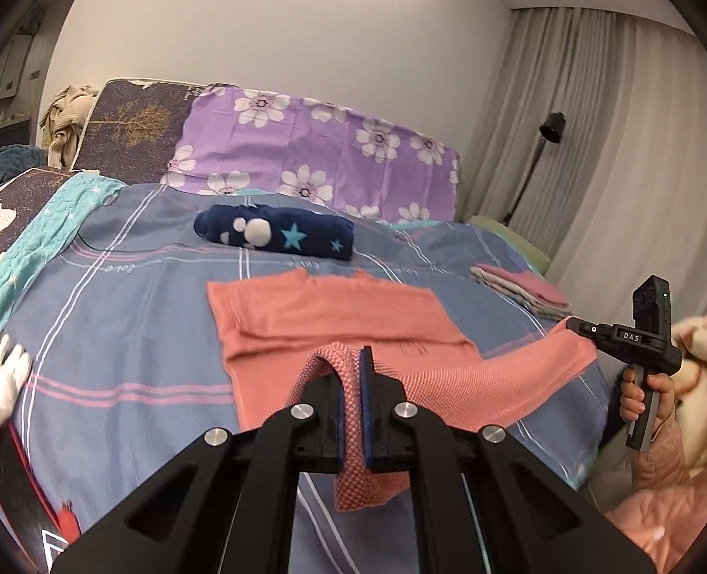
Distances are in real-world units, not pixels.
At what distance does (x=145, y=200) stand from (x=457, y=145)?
1757mm

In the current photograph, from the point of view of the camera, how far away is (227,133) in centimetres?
96.0

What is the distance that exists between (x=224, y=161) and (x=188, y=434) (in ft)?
3.49

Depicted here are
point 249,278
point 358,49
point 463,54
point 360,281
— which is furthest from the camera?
point 463,54

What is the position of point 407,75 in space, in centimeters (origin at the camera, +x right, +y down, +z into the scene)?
(30.6, -119.9, 125.3)

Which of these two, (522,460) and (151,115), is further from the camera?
(151,115)

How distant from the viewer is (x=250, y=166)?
1019 millimetres

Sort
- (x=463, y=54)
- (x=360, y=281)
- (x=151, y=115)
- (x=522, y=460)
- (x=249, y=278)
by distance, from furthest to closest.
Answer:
(x=463, y=54)
(x=151, y=115)
(x=360, y=281)
(x=249, y=278)
(x=522, y=460)

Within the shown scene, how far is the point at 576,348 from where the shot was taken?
0.772 ft

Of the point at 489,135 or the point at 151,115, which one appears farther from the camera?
the point at 489,135

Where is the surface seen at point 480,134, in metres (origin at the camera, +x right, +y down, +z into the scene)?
(0.859, -1.031, 1.572)

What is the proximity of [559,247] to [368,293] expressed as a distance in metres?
1.26

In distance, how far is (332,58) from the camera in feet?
3.53

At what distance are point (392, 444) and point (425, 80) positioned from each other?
1807mm

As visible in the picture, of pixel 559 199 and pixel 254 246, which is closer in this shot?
pixel 254 246

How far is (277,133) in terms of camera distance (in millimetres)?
1049

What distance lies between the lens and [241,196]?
34.22 inches

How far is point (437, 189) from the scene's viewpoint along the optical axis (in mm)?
1435

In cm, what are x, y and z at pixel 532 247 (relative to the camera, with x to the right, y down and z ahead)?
(86.7, -19.0, 116.3)

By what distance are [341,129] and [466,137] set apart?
96.0 cm

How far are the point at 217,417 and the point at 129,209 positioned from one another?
595 mm

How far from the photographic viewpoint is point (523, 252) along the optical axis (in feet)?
3.76

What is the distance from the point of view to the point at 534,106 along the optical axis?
3.798 feet
